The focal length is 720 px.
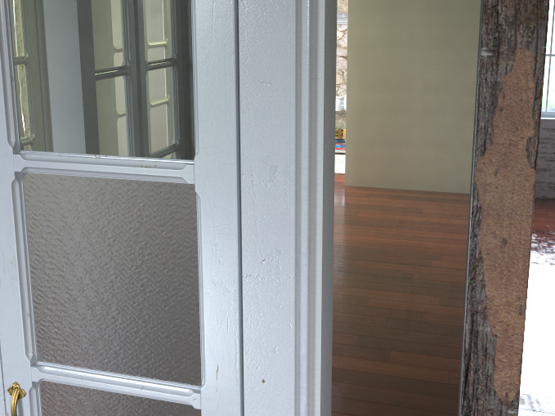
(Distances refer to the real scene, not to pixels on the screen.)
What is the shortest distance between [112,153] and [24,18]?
29cm

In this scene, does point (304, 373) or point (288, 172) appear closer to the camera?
point (288, 172)

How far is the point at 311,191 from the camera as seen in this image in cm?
121

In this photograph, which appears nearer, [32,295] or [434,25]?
[32,295]

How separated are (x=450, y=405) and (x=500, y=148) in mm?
2980

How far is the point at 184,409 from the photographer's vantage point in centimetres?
139

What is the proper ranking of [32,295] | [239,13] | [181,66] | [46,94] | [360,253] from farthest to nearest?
1. [360,253]
2. [32,295]
3. [46,94]
4. [181,66]
5. [239,13]

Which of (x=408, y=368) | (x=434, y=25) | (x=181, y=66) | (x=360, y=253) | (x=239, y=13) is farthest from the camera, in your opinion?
(x=434, y=25)

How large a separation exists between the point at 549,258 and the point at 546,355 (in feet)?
5.50

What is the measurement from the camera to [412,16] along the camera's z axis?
7.18 m

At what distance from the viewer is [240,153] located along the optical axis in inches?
47.0

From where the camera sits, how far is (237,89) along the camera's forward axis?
1.19 metres

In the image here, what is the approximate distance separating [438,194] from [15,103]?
648 cm

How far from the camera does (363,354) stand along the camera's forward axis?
407 centimetres

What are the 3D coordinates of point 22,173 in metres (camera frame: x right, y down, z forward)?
(-0.48, -0.06, 1.36)

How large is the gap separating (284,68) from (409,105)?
6476 mm

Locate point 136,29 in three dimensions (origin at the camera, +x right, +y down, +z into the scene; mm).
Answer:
(-242, -306, 1217)

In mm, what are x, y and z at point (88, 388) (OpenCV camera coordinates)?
(-373, 356, 1441)

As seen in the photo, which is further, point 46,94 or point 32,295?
point 32,295

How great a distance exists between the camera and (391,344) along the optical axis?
165 inches

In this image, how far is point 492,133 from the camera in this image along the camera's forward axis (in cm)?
82

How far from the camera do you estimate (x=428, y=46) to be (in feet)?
23.7

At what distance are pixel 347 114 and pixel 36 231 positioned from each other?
21.1 ft
